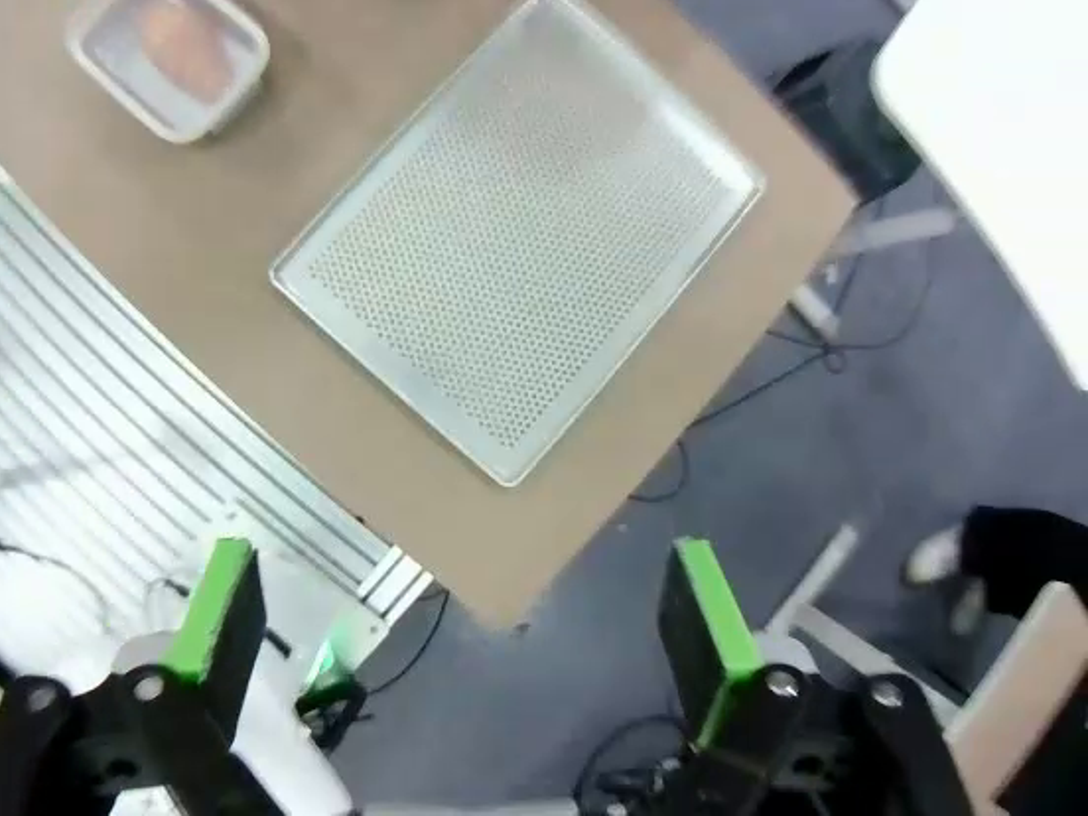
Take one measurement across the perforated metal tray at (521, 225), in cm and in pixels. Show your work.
True size ≈ 30.6 cm
Edge pixels: (406, 124), (642, 338)
Apparent size = √((642 - 406)² + (338 - 124)²) = 319 px
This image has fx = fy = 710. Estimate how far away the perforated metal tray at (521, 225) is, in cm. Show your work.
Depth = focal length × true size / apparent size = 710 × 30.6 / 319 = 68.1 cm
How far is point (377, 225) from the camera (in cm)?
65.6
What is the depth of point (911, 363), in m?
1.631
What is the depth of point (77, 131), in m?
0.634
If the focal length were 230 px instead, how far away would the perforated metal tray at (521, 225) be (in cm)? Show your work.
Depth = focal length × true size / apparent size = 230 × 30.6 / 319 = 22.1 cm
